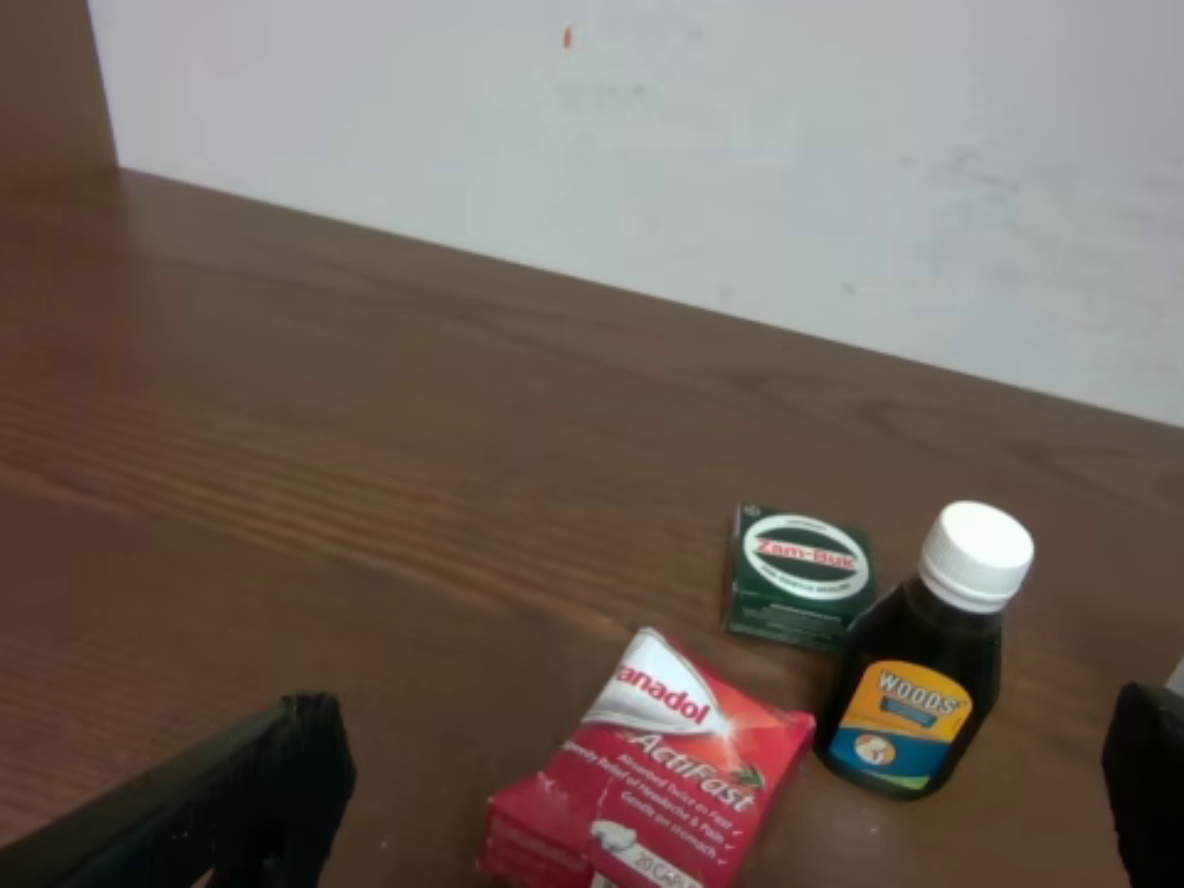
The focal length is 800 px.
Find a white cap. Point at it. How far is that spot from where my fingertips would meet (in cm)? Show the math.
Where the fingertips would meet: pixel (700, 730), depth ≈ 9.5 cm
White cap: pixel (975, 566), depth ≈ 23.0 cm
Ahead = object depth - fingertip depth = 23.0 - 9.5 = 13.5 cm
Right of the fingertips ≈ 7.8 cm
Down from the fingertips ≈ 0.1 cm
Distance = √(ahead² + right² + down²) = √(13.5² + 7.8² + 0.1²) = 15.6 cm
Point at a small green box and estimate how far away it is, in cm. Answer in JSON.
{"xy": [805, 583], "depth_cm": 33.5}
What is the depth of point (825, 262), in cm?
58.9
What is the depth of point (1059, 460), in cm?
52.7
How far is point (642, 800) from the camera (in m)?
0.224
